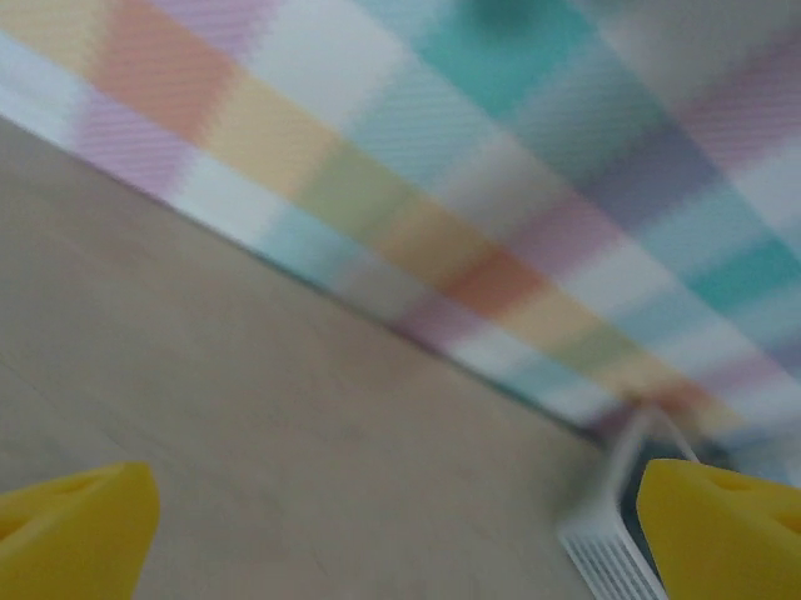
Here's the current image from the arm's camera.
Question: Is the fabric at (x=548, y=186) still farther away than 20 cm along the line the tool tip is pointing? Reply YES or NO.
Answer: YES

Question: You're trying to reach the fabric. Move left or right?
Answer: right

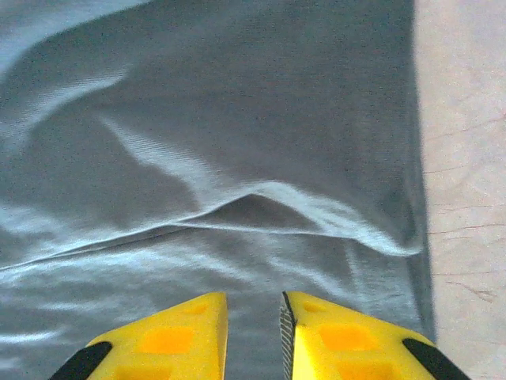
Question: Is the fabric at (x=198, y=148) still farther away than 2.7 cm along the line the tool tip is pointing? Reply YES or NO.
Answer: YES

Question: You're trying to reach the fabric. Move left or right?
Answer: left

